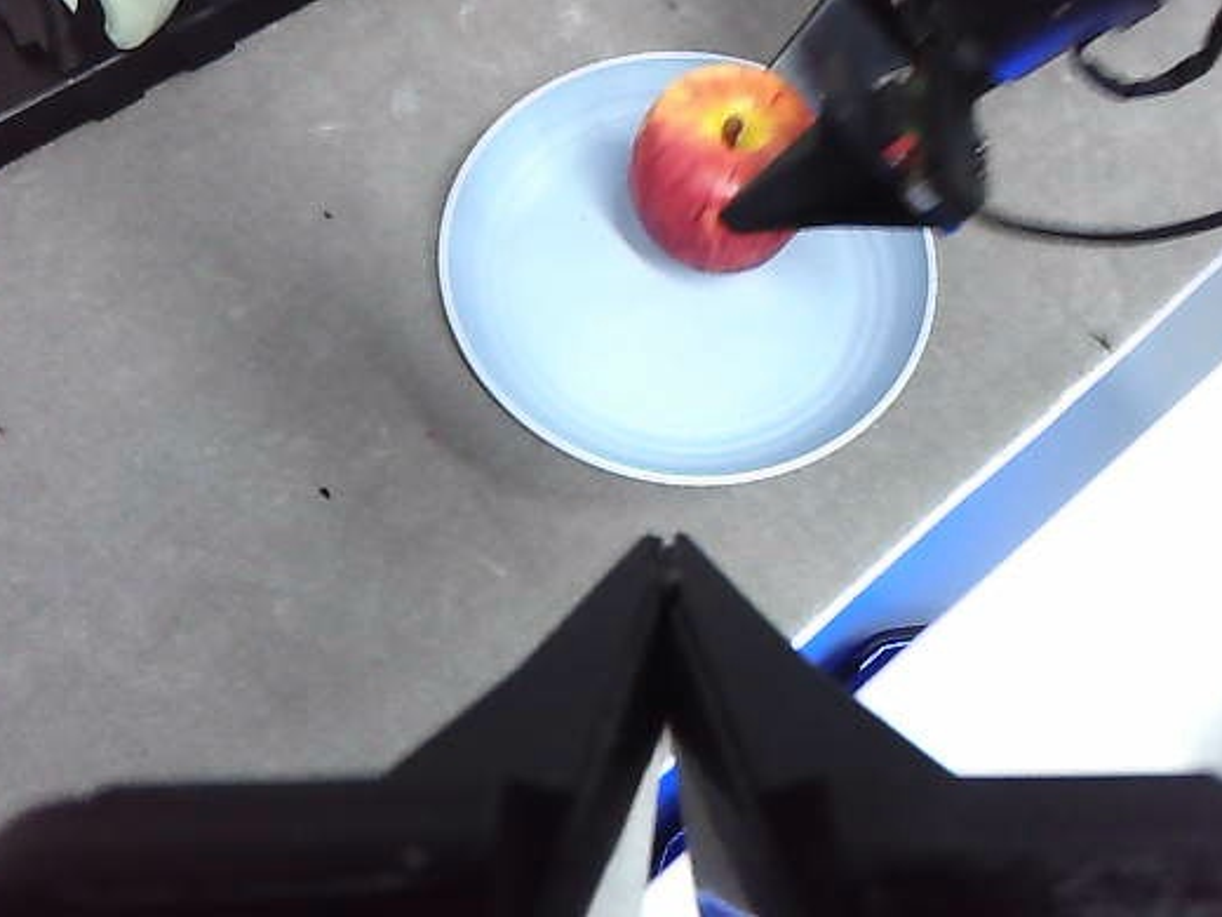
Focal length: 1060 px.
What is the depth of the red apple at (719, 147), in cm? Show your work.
Real size ≈ 8.1 cm
Edge pixels: (697, 268), (736, 62)
Apparent size = √((736 − 697)² + (268 − 62)²) = 210 px
Distance = focal length × real size / apparent size = 1060 × 8.1 / 210 = 40.9 cm
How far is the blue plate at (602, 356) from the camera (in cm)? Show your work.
Real size ≈ 19.3 cm
Edge pixels: (496, 123), (848, 441)
Apparent size = √((848 − 496)² + (441 − 123)²) = 474 px
Distance = focal length × real size / apparent size = 1060 × 19.3 / 474 = 43.2 cm
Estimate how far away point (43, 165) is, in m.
0.448
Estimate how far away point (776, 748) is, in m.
0.082
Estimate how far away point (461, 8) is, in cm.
49.9
